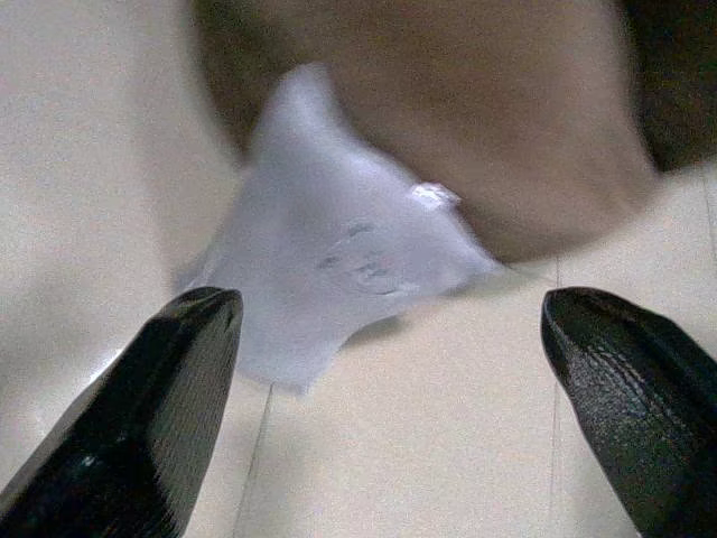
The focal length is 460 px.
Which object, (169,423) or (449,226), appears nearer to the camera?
(169,423)

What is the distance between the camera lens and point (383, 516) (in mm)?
704

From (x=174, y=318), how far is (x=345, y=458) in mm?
695

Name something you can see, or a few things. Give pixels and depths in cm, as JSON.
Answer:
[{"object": "grey pillow", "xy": [337, 248], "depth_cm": 46.7}]

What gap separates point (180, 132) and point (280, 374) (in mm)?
456

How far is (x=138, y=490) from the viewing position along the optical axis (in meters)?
0.061

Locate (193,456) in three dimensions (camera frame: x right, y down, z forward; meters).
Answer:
(-0.027, 0.032, 0.076)

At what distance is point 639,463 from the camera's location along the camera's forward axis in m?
0.073

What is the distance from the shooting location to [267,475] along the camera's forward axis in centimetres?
66.2

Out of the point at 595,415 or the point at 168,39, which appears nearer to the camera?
the point at 595,415

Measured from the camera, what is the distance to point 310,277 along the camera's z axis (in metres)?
0.499

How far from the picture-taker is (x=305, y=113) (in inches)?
17.84

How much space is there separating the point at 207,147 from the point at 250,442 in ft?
1.629

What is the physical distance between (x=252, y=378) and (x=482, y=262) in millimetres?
384

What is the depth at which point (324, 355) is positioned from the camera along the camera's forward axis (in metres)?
0.627

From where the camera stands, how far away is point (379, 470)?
0.722 m

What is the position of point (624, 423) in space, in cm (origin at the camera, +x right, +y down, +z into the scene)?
(4.5, 2.7, 7.6)

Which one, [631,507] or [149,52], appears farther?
[149,52]
